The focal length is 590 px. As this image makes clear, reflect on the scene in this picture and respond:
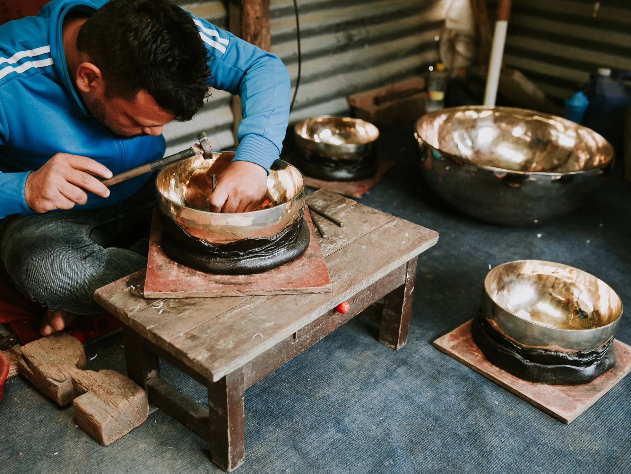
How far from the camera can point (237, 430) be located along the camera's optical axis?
67.5 inches

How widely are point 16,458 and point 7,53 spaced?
126cm

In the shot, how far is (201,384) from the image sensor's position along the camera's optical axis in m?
2.03

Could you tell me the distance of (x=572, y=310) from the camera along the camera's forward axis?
7.73ft

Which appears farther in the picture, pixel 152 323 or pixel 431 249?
pixel 431 249

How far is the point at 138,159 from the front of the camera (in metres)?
2.30

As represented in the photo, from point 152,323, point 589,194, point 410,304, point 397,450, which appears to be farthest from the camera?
point 589,194

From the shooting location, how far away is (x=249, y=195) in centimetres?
187

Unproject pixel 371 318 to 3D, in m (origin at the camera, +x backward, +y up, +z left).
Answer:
(-2.39, -0.33, -0.23)

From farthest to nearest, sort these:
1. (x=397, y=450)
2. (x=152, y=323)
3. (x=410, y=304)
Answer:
(x=410, y=304) > (x=397, y=450) > (x=152, y=323)

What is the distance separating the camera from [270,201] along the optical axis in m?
2.12

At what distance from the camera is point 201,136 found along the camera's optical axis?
1.84 meters

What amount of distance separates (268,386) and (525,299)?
1.10 m

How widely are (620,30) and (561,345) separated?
124 inches

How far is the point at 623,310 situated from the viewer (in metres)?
2.66

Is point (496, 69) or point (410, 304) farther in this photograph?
point (496, 69)

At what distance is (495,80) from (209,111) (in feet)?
6.26

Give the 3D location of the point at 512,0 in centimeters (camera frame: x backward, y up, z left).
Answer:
(-471, 187, -156)

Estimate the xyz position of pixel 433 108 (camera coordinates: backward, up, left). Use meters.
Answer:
(-4.75, 1.03, -0.94)

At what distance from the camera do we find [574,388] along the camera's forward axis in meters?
2.14

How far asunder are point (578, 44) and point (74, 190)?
4068 millimetres

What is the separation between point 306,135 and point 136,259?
1921 millimetres

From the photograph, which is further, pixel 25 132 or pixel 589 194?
pixel 589 194
